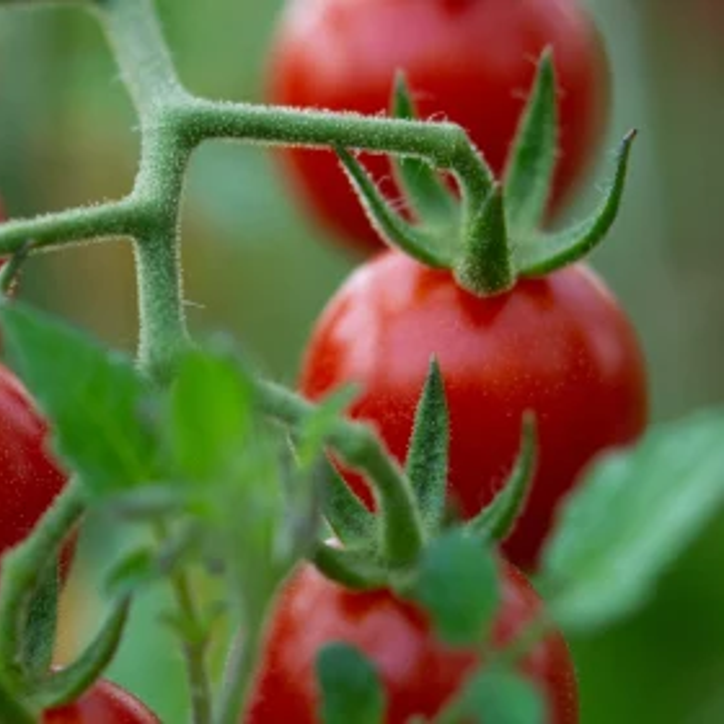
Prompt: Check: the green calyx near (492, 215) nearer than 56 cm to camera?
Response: Yes.

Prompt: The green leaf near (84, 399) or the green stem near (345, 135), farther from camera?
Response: The green stem.

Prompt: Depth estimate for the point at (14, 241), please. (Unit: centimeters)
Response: 24.0 cm.

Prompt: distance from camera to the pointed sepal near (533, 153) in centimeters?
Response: 28.2 cm.

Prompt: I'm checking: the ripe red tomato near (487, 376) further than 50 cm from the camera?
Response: No.

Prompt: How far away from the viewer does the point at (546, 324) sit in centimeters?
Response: 28.0 cm.

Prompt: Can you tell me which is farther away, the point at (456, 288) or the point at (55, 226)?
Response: The point at (456, 288).

